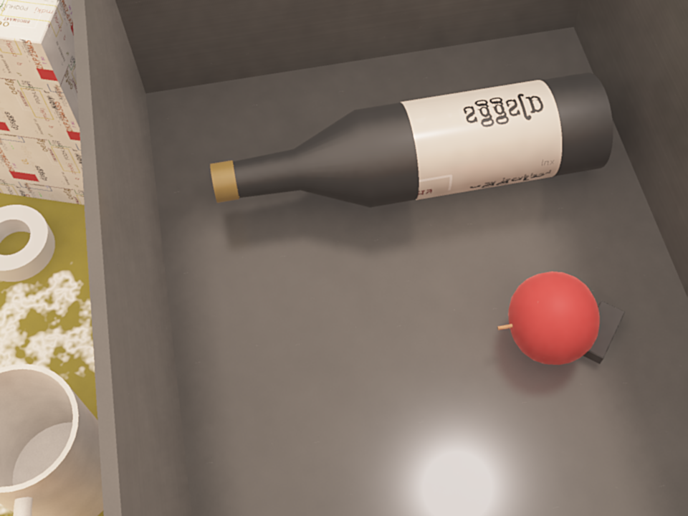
What's the range from the camera to the bottle at pixel [438, 145]?

25.2 inches

What's the range from the camera to the block at pixel [605, 331]?

24.9 inches

What's the range from the camera to the surface at [421, 11]?

28.7 inches

What's the range from the camera to the surface at [468, 146]?

25.3 inches

